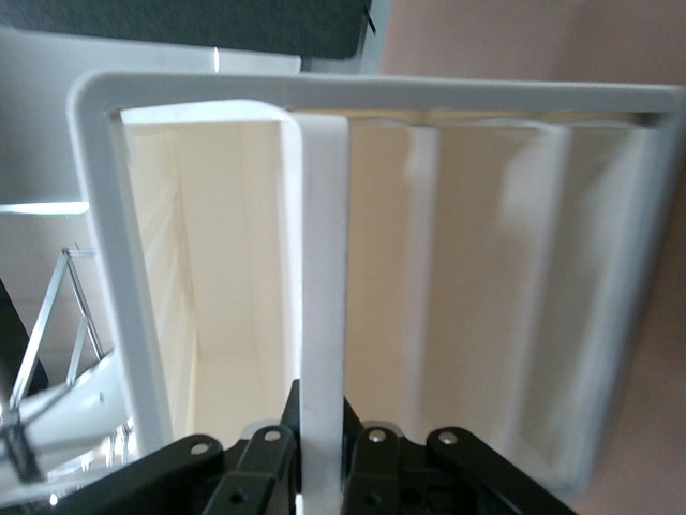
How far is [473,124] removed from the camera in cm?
19.8

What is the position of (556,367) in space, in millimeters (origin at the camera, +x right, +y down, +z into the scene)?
(147, 73, 288)

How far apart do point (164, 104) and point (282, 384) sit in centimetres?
29.0

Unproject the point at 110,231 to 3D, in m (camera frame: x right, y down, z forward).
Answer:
(-0.088, -0.012, 0.154)

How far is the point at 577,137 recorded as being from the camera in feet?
0.72

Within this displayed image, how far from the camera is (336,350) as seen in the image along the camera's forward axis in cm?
11.2

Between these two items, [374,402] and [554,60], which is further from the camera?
[554,60]

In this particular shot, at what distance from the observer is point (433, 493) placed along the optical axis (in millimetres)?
99

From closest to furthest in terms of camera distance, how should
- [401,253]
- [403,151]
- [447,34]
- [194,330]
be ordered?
[403,151]
[401,253]
[194,330]
[447,34]

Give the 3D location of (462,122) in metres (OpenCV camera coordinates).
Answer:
(0.055, -0.065, 0.195)

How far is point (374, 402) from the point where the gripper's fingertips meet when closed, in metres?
0.09

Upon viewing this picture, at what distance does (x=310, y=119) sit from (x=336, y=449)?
0.09 metres

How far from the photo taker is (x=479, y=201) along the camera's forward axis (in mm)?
235

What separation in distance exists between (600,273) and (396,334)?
0.14 m

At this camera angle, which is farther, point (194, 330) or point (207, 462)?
point (194, 330)

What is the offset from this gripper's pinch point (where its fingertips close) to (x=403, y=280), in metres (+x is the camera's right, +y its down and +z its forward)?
(0.040, -0.053, 0.049)

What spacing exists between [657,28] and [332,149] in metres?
0.26

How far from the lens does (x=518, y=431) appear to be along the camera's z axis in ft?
0.99

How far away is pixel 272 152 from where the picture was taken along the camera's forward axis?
30.6 centimetres

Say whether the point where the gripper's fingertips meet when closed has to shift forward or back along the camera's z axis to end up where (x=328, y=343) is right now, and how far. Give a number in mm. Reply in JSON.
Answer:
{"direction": "back", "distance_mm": 53}

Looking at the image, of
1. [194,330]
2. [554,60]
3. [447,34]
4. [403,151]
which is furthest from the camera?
[447,34]

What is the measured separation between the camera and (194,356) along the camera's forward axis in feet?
1.20

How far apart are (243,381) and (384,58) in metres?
0.48

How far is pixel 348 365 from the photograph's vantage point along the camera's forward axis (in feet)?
0.85

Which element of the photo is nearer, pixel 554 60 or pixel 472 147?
pixel 472 147

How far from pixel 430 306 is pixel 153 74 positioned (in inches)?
6.49

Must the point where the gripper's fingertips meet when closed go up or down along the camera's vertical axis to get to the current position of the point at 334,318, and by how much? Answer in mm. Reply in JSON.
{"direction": "up", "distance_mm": 47}
